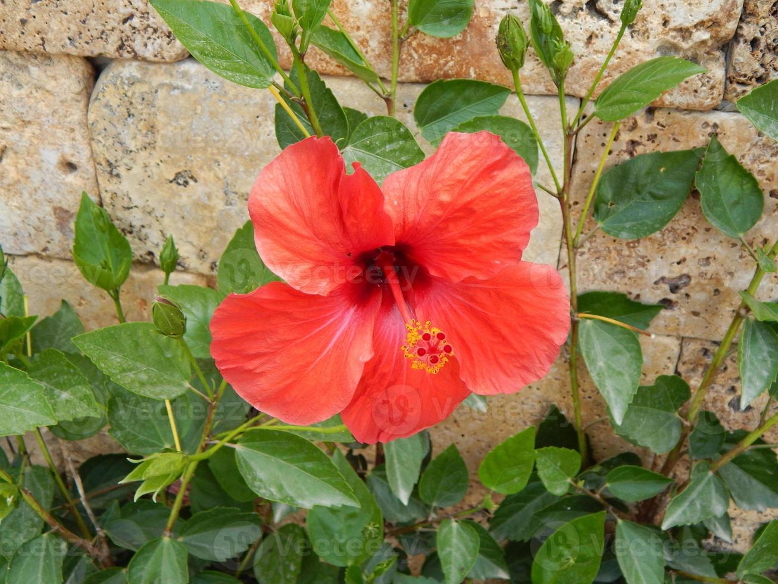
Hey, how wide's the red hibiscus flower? 109 millimetres.
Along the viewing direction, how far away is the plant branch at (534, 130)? 378 millimetres.
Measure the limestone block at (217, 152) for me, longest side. 198 millimetres.
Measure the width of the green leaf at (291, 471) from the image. 25 millimetres.
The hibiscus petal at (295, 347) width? 53 millimetres.
